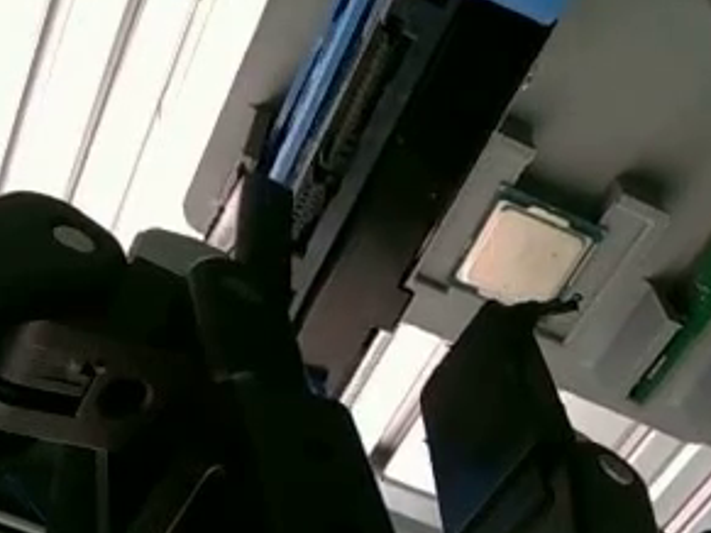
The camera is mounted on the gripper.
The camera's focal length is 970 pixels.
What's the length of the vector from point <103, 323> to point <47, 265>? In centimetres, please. 0.9 centimetres
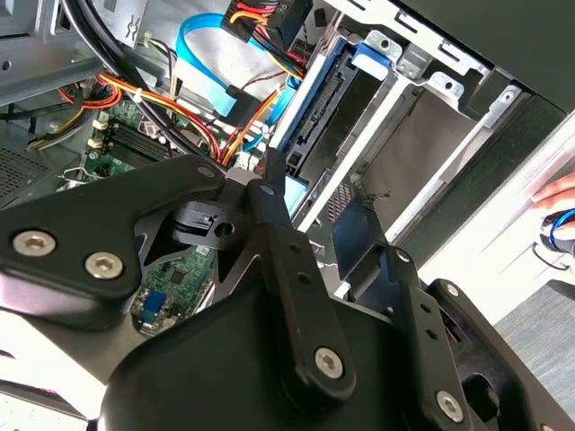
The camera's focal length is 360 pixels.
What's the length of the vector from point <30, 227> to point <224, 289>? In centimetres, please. 5.3 centimetres
